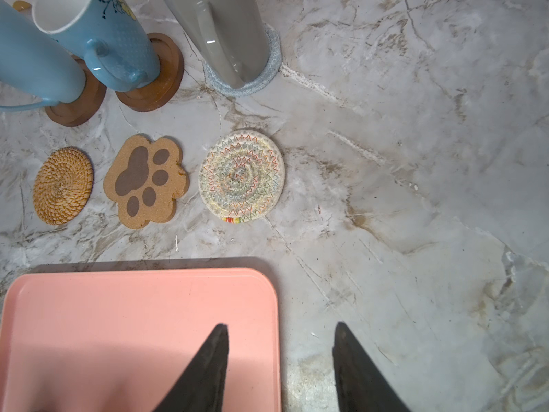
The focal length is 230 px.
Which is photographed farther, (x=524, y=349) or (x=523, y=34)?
(x=523, y=34)

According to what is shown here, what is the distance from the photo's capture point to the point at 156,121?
0.323 m

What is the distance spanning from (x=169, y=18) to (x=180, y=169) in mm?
228

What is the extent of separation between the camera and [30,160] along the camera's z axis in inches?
14.70

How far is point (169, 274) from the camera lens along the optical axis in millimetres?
277

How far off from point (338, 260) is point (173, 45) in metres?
0.343

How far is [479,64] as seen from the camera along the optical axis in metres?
0.231

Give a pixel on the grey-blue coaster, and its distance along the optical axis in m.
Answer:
(269, 71), 0.283 m

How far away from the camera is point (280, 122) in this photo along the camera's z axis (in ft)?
0.907

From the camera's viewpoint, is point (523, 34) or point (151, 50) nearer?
point (523, 34)

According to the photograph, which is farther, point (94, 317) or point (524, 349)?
point (94, 317)

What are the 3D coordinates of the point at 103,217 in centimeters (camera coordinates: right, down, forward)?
(-23.2, 1.5, 32.1)

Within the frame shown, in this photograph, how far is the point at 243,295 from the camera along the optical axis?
0.253 m

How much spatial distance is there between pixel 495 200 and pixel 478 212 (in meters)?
0.018

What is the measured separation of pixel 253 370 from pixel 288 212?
0.156m

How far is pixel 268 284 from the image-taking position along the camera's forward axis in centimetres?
23.8

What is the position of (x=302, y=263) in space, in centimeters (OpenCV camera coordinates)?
(3.0, 5.6, 24.5)

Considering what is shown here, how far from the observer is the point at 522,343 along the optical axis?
19.0 cm
